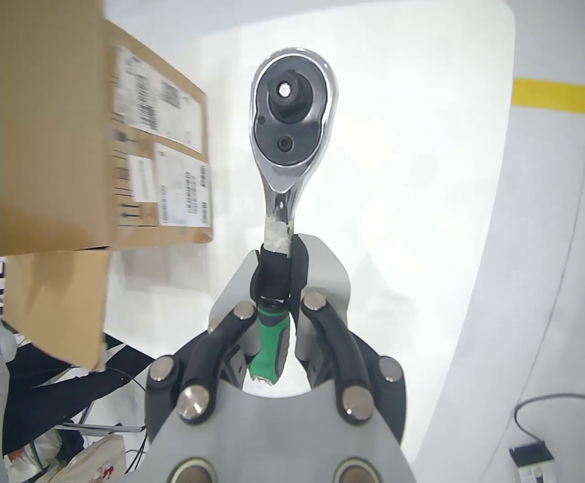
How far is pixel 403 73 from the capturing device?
244 mm

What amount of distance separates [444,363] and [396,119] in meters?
0.297

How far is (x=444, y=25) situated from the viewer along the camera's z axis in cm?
22.2

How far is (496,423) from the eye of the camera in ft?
2.468

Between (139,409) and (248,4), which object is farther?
(139,409)

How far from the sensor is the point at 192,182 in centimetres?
31.9

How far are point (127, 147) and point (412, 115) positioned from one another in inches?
12.68

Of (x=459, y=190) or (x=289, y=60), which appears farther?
(x=459, y=190)

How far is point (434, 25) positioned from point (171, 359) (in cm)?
38.9

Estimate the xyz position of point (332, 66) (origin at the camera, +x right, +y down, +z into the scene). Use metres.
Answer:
(0.060, -0.225, 0.271)

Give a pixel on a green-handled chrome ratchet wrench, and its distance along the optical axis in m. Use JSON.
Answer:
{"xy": [291, 120], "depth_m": 0.085}

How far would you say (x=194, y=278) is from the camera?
0.384 meters

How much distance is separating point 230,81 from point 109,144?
207 mm

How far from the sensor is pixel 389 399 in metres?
0.064

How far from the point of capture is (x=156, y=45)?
370 millimetres

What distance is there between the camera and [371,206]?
272 millimetres

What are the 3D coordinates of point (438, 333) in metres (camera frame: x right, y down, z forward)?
(0.182, 0.110, 0.255)

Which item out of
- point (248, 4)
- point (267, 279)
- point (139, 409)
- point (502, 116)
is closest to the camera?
point (267, 279)
